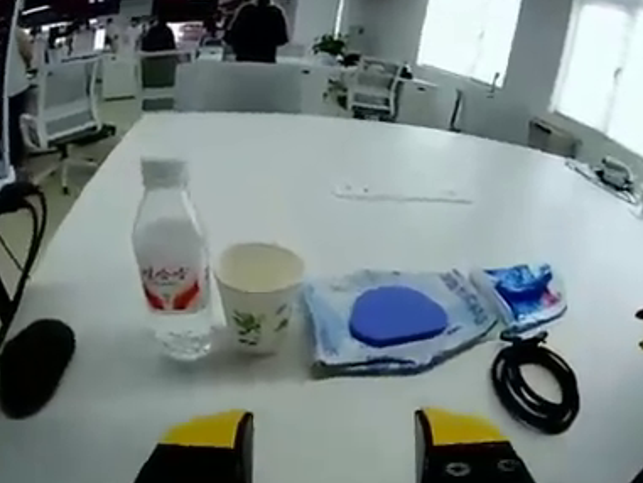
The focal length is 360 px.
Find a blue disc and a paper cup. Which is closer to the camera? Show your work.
Blue disc: at (395, 314), depth ≈ 35.7 cm
Paper cup: at (257, 294), depth ≈ 25.4 cm
Compare the depths: 25.4 < 35.7
Closer: paper cup
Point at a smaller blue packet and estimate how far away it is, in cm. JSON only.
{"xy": [524, 291], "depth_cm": 41.0}
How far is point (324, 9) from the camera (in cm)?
497.0
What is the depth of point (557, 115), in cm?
248.4
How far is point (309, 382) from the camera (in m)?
0.290
